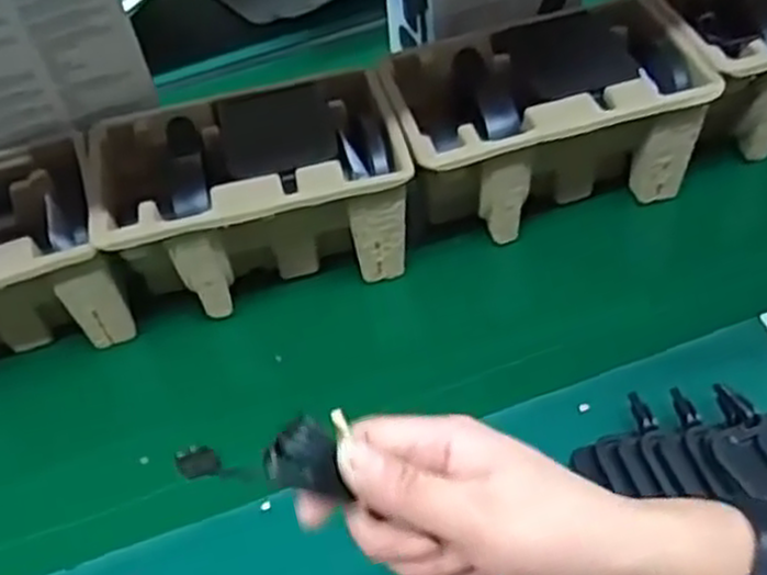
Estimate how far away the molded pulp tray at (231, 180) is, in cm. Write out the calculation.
Edge pixels: (90, 235), (412, 167)
Actual size: about 25.5 cm
Apparent size = sqrt((412 - 90)^2 + (235 - 167)^2) = 329 px
Focal length: about 820 px
Distance from the camera = focal length * actual size / apparent size = 820 * 25.5 / 329 = 63.6 cm
